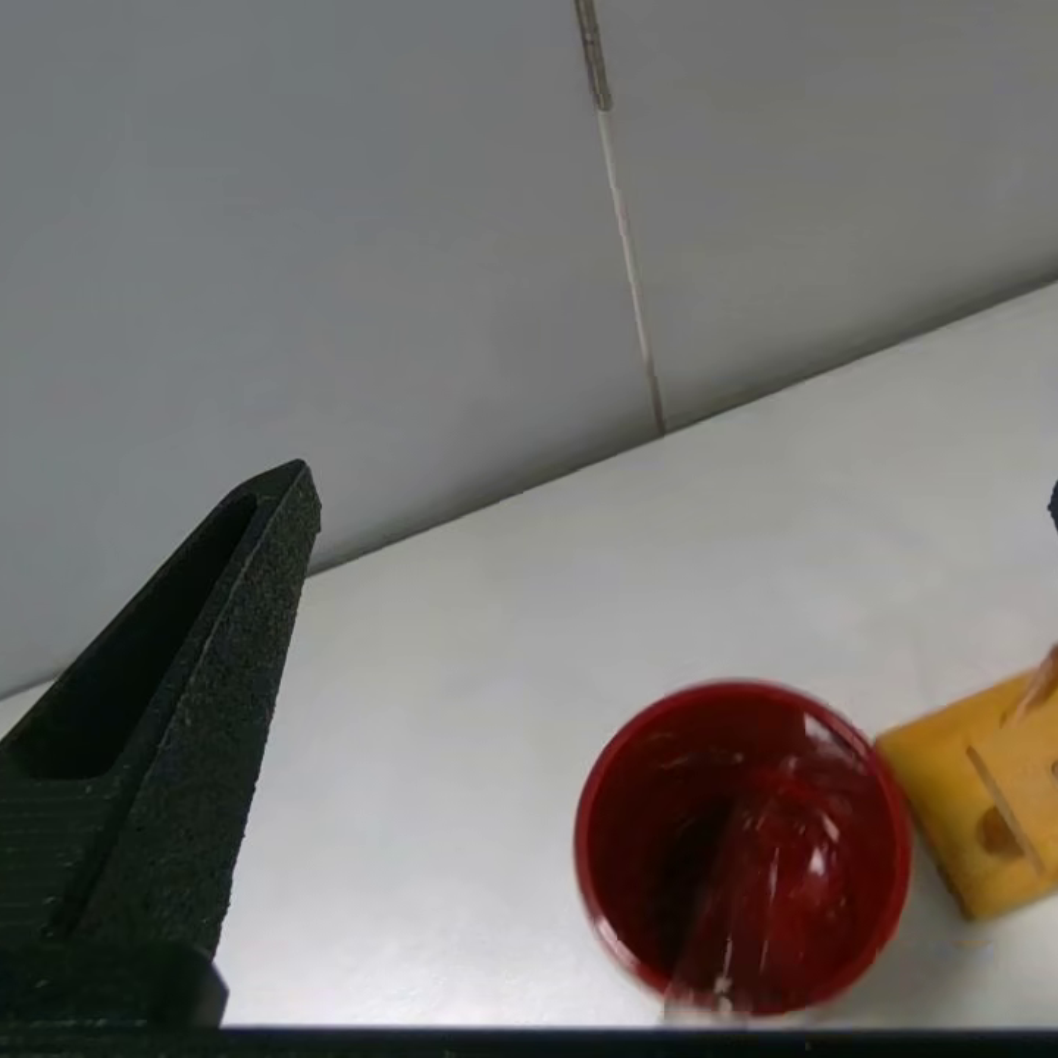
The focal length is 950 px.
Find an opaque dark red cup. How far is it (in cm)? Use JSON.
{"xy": [745, 847], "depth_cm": 30.6}
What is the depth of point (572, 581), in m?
0.382
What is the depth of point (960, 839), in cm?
29.5
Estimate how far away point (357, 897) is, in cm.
33.6
